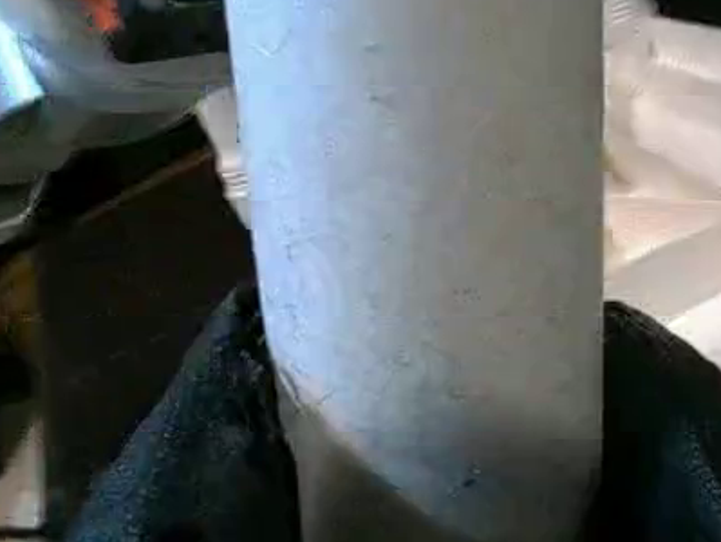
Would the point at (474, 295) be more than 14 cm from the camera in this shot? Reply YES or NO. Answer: NO
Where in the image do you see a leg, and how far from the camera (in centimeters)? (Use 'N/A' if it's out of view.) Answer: (418, 186), 7.1 cm
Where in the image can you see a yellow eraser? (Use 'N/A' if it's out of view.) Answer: N/A
